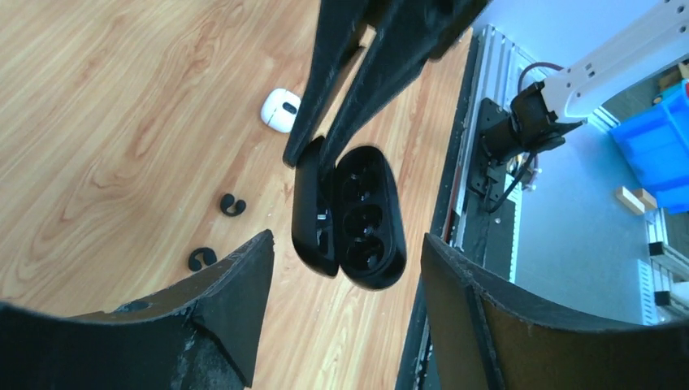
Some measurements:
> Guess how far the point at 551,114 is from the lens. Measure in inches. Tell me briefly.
The point at 551,114 is at a depth of 18.5 inches.
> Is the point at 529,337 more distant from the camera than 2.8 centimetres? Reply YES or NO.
YES
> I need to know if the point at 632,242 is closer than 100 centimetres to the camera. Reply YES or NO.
YES
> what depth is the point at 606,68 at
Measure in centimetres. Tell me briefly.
In camera coordinates, the point at 606,68 has a depth of 40.1 centimetres.
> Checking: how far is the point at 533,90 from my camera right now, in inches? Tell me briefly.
Along the camera's viewing axis, the point at 533,90 is 19.1 inches out.
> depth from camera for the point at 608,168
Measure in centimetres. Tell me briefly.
Measured from the camera, the point at 608,168 is 77.2 centimetres away.
